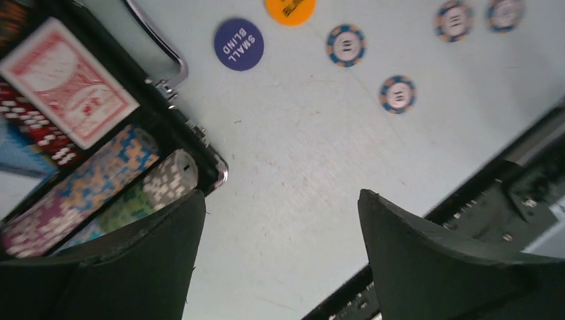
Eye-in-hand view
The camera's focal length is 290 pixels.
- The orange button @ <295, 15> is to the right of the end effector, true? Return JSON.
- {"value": true}
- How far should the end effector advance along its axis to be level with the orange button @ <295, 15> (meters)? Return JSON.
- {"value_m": 0.203}
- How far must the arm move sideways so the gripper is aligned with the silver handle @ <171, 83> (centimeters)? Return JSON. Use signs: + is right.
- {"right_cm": -10.5}
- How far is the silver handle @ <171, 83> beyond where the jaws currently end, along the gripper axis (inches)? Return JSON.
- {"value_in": 5.8}
